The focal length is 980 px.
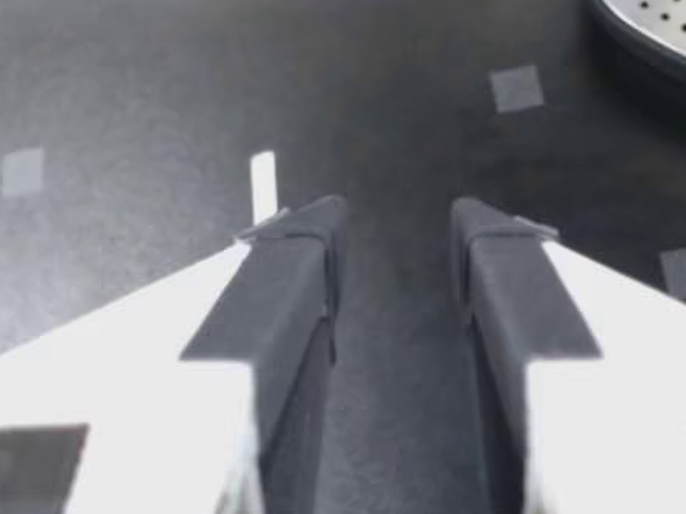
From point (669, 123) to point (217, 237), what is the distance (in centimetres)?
18.3

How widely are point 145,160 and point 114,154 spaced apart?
0.048ft

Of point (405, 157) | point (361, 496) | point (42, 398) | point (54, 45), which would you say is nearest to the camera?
point (42, 398)

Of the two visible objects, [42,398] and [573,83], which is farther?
[573,83]

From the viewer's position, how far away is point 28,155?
42.5cm

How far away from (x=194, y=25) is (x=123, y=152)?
6.7cm

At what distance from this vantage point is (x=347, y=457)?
1.141 feet

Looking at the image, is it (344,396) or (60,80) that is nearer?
(344,396)

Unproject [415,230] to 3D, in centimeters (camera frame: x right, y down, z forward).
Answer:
(2.8, -1.0, 37.7)

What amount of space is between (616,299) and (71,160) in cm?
37.0

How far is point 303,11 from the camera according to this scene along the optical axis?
426mm

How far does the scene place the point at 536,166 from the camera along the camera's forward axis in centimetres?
37.7

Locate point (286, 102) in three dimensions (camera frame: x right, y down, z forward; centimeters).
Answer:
(-2.4, -6.5, 41.0)

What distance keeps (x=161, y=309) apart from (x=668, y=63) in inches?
12.27

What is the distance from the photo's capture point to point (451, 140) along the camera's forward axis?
388mm

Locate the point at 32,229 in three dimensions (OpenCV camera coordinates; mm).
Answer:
(-128, -12, 411)

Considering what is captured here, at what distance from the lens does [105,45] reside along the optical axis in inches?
17.35

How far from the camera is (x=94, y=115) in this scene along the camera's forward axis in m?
0.43

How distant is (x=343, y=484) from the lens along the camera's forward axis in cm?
34.5

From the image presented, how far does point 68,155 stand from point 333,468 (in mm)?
180

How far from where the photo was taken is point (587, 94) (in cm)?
38.4

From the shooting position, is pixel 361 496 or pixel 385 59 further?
pixel 385 59

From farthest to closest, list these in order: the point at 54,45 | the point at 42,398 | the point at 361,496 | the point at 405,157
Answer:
the point at 54,45, the point at 405,157, the point at 361,496, the point at 42,398
